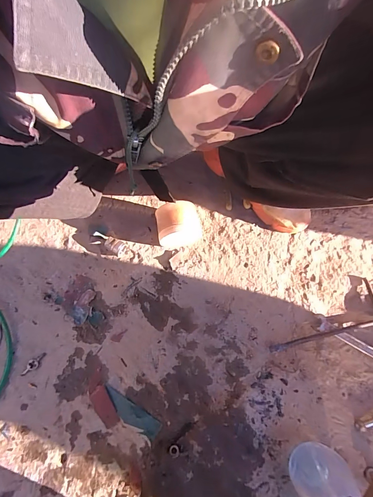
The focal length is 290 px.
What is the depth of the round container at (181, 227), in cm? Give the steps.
Edge pixels: (177, 200), (177, 248)
Actual span ≈ 9.7 cm
Span in the image = 248 − 200 = 48 px
Depth = focal length × actual span ÷ span in the image = 290 × 9.7 ÷ 48 = 58.6 cm
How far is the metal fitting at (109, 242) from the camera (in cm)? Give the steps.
Edge pixels: (90, 235), (126, 250)
Actual span ≈ 8.0 cm
Span in the image = √((126 − 90)² + (250 − 235)²) = 39 px
Depth = focal length × actual span ÷ span in the image = 290 × 8.0 ÷ 39 = 59.5 cm
